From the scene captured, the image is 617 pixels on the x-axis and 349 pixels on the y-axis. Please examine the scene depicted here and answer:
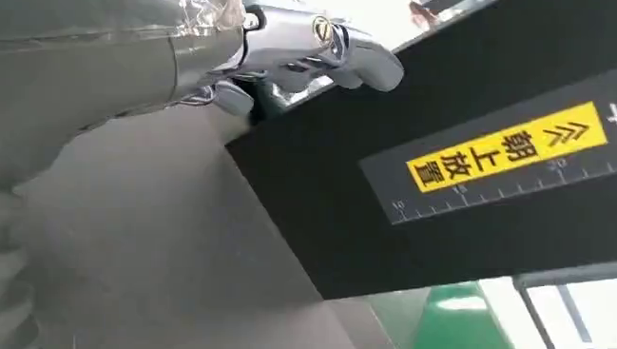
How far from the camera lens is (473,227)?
22.6 cm

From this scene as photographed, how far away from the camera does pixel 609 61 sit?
16.8 cm

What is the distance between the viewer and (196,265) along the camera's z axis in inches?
9.17

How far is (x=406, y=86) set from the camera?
208mm

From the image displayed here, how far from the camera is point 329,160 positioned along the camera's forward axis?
247 millimetres

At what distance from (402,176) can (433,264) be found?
60 millimetres

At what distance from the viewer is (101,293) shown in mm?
190

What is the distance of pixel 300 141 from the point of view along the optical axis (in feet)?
0.82

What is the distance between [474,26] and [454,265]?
13.2cm

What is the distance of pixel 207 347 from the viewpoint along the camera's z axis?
0.22m

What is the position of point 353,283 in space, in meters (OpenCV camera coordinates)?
(0.030, 0.075, 0.282)

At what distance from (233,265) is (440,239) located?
4.89 inches

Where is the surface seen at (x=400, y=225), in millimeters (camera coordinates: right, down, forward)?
(54, 30, 245)

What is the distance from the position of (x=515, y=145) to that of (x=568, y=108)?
0.085 feet

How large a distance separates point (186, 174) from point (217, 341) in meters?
0.10

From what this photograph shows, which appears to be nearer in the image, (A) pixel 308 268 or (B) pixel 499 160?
(B) pixel 499 160

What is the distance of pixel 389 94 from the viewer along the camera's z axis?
0.21 metres

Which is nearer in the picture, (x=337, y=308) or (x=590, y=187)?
(x=590, y=187)

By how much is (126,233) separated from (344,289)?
0.15 m

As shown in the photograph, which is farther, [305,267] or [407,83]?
[305,267]

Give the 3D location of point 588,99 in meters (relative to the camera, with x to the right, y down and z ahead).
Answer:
(0.118, -0.032, 0.177)
